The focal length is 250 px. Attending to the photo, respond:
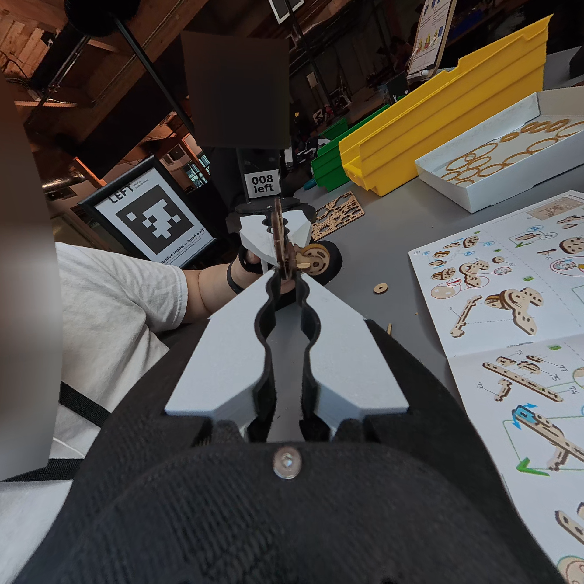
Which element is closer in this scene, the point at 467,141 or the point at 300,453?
the point at 300,453

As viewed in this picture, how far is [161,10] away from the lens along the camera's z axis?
141.09 inches

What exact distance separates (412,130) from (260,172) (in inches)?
11.41

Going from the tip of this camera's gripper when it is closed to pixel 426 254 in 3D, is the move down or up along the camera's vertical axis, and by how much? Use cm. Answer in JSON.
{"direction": "up", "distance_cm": 2.8}

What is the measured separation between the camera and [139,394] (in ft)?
0.222

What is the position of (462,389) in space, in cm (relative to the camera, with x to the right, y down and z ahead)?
(10.2, 5.8, 14.7)

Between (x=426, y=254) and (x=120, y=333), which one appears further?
(x=120, y=333)

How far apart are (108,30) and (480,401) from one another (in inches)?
89.09

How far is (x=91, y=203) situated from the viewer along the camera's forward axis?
2.170 feet

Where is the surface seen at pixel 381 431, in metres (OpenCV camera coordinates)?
(0.022, 0.034, 0.059)

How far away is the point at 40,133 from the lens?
413.2 centimetres

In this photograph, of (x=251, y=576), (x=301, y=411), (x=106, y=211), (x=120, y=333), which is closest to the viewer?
(x=251, y=576)

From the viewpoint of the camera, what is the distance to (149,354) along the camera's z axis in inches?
13.46

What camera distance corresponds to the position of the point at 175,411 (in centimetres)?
6.4

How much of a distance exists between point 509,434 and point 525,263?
12.9 centimetres

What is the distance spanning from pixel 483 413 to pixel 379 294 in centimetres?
14.4

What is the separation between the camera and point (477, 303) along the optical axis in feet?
0.587

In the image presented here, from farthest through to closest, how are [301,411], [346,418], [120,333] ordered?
[120,333] > [301,411] > [346,418]

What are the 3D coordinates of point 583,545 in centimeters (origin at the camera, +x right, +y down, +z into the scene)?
(10.9, 9.5, 9.1)

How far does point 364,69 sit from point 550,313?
21.449ft

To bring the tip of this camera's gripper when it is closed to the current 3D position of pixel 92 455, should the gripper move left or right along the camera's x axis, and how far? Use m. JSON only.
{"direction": "left", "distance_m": 0.043}

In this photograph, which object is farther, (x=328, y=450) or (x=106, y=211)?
(x=106, y=211)

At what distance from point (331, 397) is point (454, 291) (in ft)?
0.595

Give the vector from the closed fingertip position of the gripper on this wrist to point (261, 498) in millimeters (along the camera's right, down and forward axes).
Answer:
(-4, 51, -108)

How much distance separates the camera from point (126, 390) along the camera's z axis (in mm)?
290

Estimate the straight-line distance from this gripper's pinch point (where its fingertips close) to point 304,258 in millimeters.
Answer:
12

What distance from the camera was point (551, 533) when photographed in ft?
0.319
